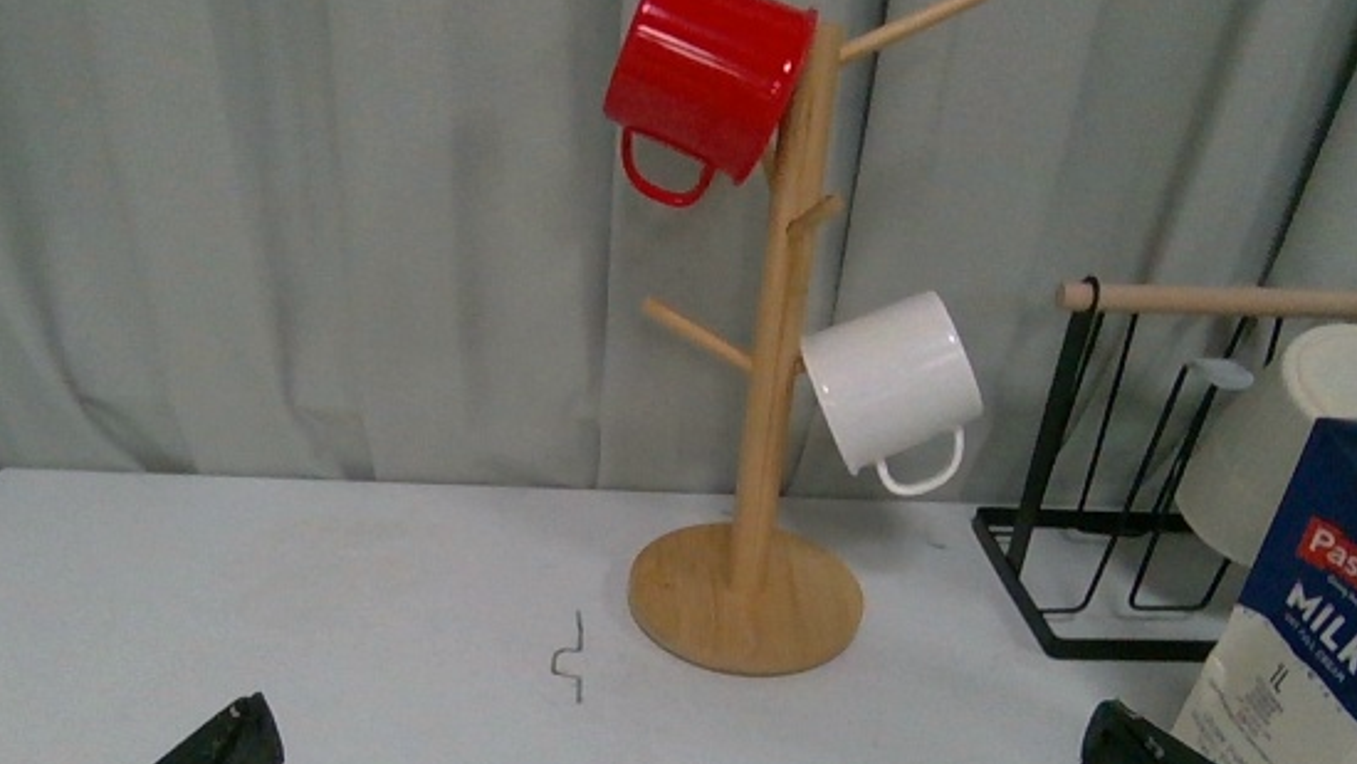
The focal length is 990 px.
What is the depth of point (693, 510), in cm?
61.9
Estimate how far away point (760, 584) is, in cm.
52.4
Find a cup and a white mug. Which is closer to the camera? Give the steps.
Cup: pixel (710, 58), depth ≈ 37.0 cm
White mug: pixel (1244, 461), depth ≈ 44.7 cm
Depths: 37.0 < 44.7
Closer to the camera: cup
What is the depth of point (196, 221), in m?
0.525
